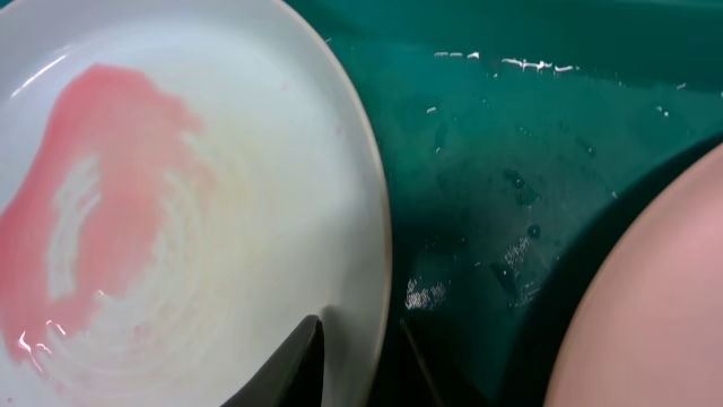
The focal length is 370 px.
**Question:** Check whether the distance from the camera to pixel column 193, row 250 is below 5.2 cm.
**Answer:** nope

